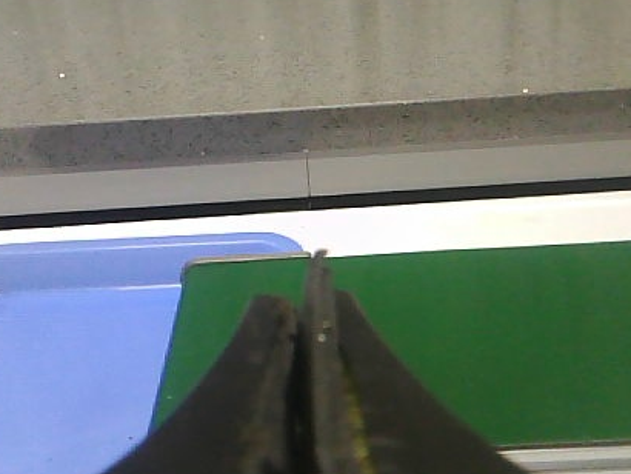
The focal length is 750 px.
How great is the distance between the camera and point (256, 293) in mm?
437

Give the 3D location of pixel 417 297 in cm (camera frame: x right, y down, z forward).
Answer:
(5.7, 3.4, 42.8)

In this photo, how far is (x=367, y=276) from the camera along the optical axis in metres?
0.448

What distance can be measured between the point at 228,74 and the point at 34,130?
0.173 m

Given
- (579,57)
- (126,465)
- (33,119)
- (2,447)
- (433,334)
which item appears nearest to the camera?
(126,465)

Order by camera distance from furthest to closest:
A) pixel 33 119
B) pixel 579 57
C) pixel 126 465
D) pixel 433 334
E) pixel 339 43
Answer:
pixel 339 43
pixel 579 57
pixel 33 119
pixel 433 334
pixel 126 465

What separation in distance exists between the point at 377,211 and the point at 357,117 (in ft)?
0.279

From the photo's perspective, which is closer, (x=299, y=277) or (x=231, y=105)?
(x=299, y=277)

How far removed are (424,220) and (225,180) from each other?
0.168 metres

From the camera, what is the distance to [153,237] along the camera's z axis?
0.560 m

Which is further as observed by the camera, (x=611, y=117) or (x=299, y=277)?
(x=611, y=117)

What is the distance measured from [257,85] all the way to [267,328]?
55.5 centimetres

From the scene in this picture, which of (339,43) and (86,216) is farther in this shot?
(339,43)

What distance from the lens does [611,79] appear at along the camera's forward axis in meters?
0.608

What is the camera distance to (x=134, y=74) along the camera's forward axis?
678 millimetres

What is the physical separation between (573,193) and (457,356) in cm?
31.2

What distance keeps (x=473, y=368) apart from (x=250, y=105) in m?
0.309

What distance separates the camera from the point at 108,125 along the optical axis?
0.595 metres

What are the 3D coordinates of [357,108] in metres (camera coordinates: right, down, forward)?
(0.034, -0.102, 0.594)

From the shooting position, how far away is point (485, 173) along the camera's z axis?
2.075 ft

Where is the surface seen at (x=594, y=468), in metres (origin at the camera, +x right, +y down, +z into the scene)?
(0.120, 0.099, 0.341)

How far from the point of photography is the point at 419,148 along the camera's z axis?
2.024 ft

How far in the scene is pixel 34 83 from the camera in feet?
2.193
